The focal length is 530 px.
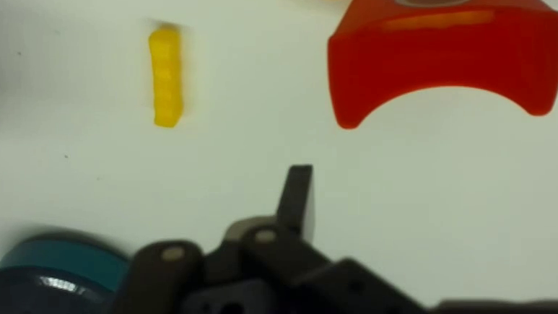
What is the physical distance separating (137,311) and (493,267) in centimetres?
27.8

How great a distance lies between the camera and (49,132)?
0.32 m

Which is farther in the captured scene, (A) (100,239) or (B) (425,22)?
(A) (100,239)

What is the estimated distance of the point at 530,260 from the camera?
313 millimetres

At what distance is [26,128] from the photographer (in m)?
0.32

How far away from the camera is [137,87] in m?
0.28

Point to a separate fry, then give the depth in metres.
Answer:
(167, 76), 0.263 metres

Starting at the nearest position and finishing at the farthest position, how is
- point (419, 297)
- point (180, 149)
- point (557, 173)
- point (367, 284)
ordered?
point (367, 284) → point (557, 173) → point (180, 149) → point (419, 297)

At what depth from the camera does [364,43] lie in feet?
0.56

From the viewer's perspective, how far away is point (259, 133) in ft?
0.95

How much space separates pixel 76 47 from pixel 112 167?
7.8 centimetres

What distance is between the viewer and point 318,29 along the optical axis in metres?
0.24

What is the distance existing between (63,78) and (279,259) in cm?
21.8

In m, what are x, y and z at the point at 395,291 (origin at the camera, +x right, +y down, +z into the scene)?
(0.020, 0.023, 0.092)

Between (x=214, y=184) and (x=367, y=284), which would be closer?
(x=367, y=284)

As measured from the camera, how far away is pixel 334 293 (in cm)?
9.2

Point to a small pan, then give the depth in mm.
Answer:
(48, 298), 358 mm

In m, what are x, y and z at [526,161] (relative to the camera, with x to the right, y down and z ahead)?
(0.131, 0.003, 0.267)

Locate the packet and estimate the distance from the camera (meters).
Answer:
[449, 50], 0.171 meters

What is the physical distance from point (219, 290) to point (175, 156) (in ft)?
0.66
